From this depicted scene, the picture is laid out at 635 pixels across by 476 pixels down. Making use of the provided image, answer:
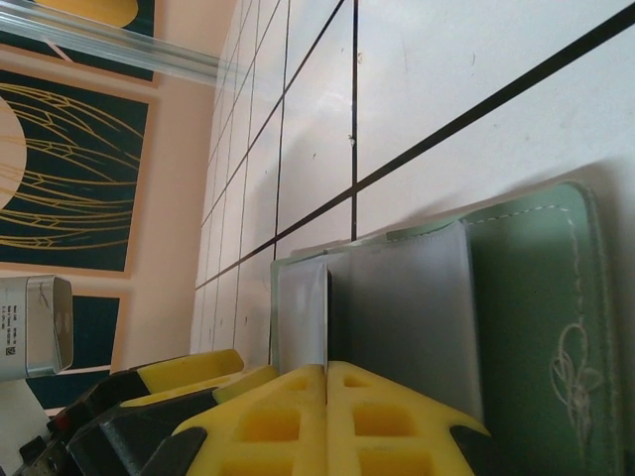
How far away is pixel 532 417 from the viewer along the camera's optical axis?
0.07 meters

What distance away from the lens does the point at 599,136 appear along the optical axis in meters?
0.07

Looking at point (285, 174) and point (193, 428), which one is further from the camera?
point (285, 174)

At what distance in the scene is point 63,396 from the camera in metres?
0.57

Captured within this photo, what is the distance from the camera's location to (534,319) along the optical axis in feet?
0.24

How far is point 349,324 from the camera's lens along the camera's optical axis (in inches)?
5.22

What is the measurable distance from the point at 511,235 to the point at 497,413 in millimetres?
36

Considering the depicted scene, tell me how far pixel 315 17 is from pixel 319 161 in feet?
0.31

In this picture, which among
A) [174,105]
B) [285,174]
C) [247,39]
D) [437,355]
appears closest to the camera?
[437,355]

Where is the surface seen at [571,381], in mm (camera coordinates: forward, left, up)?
(66, -43, -24)

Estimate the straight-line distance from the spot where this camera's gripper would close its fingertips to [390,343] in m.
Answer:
0.03

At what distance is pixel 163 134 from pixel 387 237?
2.223ft

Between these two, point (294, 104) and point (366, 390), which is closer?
point (366, 390)

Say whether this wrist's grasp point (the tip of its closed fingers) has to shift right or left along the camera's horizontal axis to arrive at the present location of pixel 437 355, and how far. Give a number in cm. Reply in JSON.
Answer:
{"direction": "right", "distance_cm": 2.7}

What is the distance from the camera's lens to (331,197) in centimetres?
17.1

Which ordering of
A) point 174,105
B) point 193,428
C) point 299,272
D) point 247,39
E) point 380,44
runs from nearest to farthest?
point 193,428 < point 380,44 < point 299,272 < point 247,39 < point 174,105

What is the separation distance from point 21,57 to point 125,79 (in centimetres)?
15.3

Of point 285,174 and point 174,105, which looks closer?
point 285,174

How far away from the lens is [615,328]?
62 mm

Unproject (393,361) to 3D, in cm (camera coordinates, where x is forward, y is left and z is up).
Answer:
(11.0, -2.1, -3.3)

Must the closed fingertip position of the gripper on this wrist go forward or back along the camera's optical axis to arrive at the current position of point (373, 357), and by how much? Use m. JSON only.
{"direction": "forward", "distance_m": 0.026}

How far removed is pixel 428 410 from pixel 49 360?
0.17 meters

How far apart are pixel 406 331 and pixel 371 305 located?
0.02 metres

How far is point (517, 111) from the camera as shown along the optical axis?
0.08m

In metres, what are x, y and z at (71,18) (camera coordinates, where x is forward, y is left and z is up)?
(0.651, 0.411, 0.375)

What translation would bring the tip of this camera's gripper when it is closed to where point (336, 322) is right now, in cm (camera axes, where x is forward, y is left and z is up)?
(4.7, -0.5, 0.6)

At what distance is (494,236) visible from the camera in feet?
0.28
